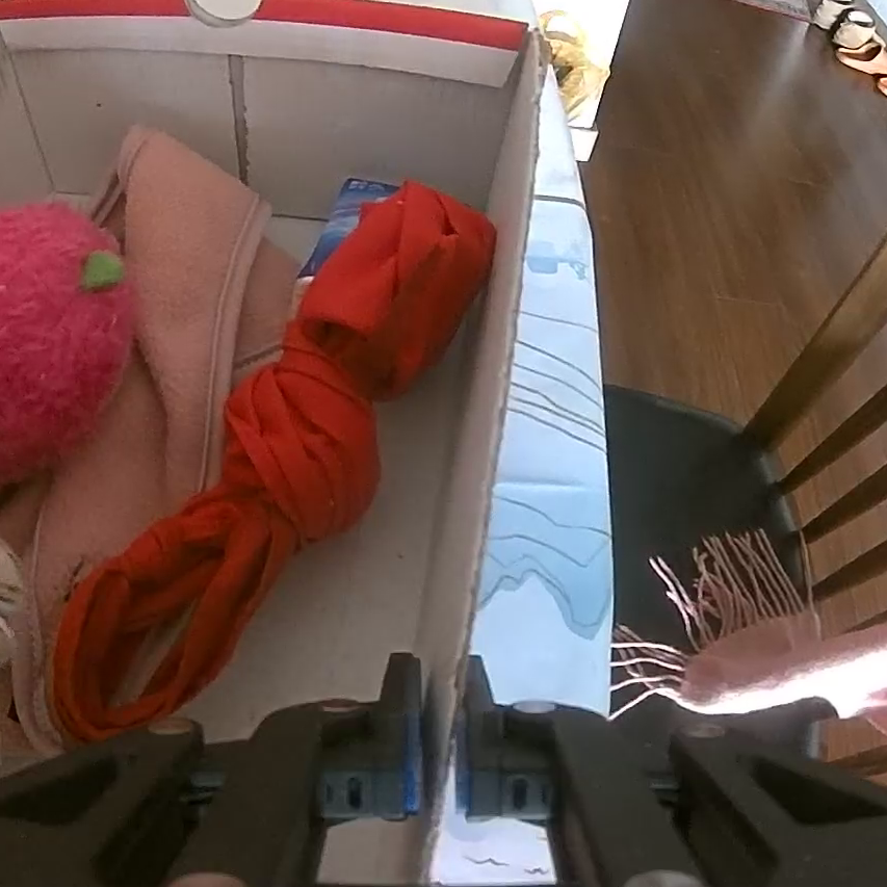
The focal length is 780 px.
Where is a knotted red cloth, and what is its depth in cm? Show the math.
Location: (389, 297)
Edges: (225, 436), (346, 528)
Apparent span = √((346 - 225)² + (528 - 436)²) = 152 px
Actual span ≈ 4.3 cm
Depth = focal length · actual span / apparent span = 780 · 4.3 / 152 = 22.1 cm
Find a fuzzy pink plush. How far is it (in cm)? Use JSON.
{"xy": [7, 312], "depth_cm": 17.4}
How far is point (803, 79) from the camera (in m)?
1.803
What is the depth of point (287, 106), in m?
0.256
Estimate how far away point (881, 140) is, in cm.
172.2
